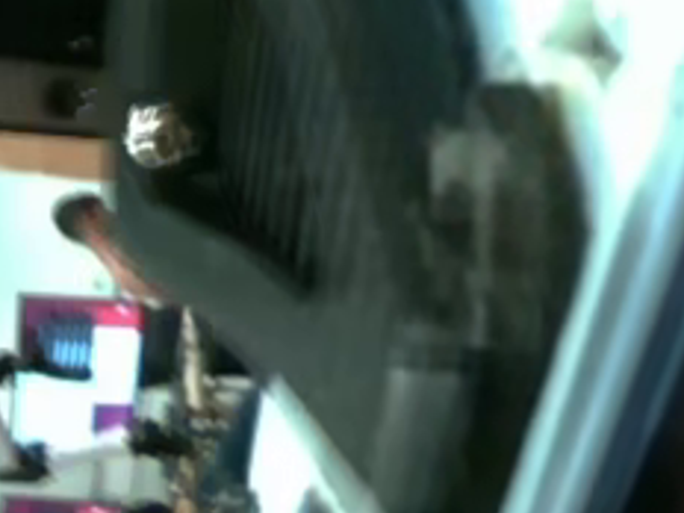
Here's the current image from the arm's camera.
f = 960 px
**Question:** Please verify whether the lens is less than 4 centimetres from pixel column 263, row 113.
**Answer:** Nope.

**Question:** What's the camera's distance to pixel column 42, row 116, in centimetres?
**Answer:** Looks like 12.3 centimetres.

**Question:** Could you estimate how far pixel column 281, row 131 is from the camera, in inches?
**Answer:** Around 3.1 inches.

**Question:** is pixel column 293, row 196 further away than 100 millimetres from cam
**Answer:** Nope.

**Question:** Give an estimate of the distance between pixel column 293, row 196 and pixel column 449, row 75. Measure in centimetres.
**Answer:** Around 1.8 centimetres.

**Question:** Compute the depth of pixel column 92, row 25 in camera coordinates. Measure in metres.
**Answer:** Estimated at 0.119 metres.

